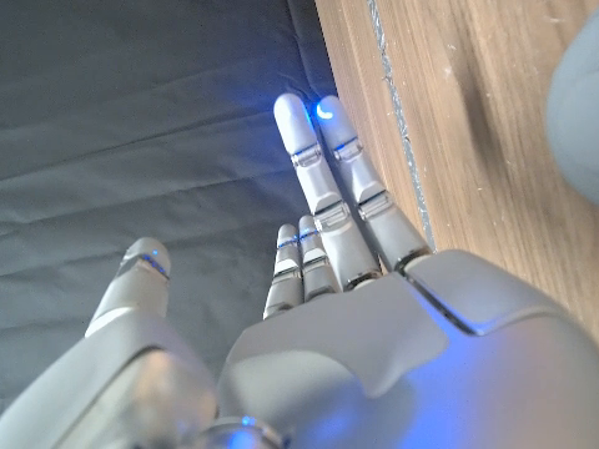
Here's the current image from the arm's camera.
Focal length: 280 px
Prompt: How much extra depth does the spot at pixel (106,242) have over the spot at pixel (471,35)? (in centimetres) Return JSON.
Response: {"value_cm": 38}

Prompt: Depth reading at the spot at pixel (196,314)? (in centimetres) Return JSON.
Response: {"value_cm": 52}

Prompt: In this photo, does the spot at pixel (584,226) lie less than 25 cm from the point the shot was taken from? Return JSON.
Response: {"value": true}

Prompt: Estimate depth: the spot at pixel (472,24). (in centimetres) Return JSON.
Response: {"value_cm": 15}

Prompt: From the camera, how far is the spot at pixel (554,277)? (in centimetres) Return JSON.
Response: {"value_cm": 13}

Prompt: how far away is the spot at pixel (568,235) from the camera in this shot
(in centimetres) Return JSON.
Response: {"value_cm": 12}

